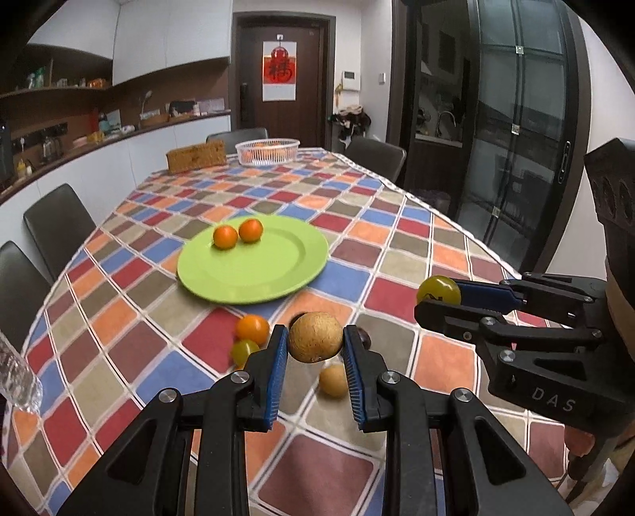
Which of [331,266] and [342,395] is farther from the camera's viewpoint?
[331,266]

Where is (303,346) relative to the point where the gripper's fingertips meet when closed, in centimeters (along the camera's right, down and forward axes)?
(-0.6, 0.1, -1.9)

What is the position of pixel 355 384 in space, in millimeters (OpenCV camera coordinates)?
(15, 44, 86)

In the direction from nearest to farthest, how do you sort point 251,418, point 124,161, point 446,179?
point 251,418, point 124,161, point 446,179

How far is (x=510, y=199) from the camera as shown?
978mm

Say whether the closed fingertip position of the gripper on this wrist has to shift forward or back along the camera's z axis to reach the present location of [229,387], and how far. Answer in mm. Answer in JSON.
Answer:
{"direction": "back", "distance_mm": 55}

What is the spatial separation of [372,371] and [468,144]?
1.583m

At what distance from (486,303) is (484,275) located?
0.274 metres

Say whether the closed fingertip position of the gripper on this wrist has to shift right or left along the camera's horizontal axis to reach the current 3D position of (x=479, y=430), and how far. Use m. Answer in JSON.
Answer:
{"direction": "right", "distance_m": 0.053}

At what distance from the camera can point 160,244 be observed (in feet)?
1.276

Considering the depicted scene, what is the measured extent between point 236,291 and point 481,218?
1.477m

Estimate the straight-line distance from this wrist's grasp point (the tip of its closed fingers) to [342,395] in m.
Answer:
0.101

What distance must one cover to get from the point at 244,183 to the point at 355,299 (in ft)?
1.745

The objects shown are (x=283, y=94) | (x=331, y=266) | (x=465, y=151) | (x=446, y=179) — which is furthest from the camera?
(x=446, y=179)

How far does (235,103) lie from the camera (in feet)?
5.732

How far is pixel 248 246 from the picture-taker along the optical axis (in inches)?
14.74

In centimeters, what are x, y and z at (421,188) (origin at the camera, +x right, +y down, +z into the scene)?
(102.0, -78.2, 209.2)

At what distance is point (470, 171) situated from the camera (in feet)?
3.870

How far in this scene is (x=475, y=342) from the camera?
3.84 inches

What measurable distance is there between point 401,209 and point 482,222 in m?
1.064

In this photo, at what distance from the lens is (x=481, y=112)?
0.947 meters

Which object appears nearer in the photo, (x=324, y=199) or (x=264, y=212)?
(x=264, y=212)

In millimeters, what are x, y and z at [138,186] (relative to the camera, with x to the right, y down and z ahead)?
(-719, -341, 762)

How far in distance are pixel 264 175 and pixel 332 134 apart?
1.807 m

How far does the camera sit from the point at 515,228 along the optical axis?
98.8 centimetres

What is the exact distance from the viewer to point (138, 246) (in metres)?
0.387

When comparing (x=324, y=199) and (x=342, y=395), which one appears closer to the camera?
(x=342, y=395)
